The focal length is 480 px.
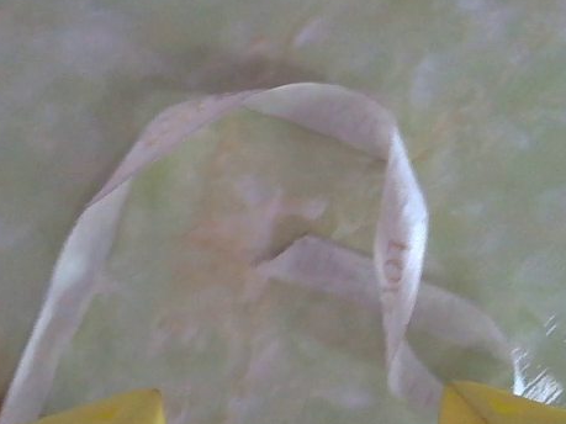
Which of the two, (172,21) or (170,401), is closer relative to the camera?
(172,21)

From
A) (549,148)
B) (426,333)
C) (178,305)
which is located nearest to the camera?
(549,148)

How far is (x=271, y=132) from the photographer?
0.723 ft

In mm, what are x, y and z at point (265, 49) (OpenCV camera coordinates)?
(-8, -73, 216)

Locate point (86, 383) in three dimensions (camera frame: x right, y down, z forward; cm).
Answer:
(-10.8, 9.5, 26.3)

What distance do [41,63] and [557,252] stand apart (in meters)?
0.258

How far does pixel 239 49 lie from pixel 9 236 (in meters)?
0.162

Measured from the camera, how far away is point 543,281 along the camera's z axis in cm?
20.1

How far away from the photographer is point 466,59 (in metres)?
0.197

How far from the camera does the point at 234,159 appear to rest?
22.6cm

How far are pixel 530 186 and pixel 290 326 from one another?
0.124 metres

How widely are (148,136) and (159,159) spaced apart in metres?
0.012

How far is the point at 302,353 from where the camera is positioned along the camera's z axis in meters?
0.231

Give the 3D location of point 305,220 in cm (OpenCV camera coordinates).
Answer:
(1.0, 0.4, 22.2)

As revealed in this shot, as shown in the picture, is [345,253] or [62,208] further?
[62,208]

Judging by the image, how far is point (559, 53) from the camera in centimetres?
18.9

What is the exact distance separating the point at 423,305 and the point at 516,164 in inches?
2.85

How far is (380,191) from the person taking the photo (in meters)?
0.212

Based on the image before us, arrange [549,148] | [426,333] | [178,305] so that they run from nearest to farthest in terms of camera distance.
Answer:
1. [549,148]
2. [426,333]
3. [178,305]

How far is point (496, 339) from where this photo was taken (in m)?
0.209

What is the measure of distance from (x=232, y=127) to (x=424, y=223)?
3.83 inches

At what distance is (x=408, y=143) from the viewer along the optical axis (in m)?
0.207

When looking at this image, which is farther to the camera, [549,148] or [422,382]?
[422,382]
